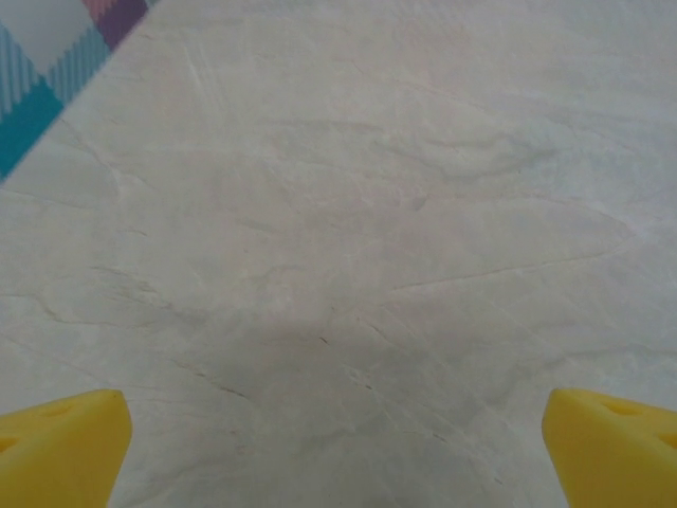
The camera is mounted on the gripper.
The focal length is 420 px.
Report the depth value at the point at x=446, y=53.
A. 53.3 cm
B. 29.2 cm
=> B. 29.2 cm
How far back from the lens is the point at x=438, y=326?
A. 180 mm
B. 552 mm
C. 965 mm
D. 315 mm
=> A. 180 mm
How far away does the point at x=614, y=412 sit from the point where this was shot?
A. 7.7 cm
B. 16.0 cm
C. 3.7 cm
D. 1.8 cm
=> A. 7.7 cm
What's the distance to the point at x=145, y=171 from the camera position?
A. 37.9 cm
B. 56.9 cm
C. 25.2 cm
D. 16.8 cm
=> C. 25.2 cm
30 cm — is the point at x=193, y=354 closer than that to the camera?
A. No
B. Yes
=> B. Yes
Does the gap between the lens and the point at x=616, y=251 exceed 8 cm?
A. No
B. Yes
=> B. Yes
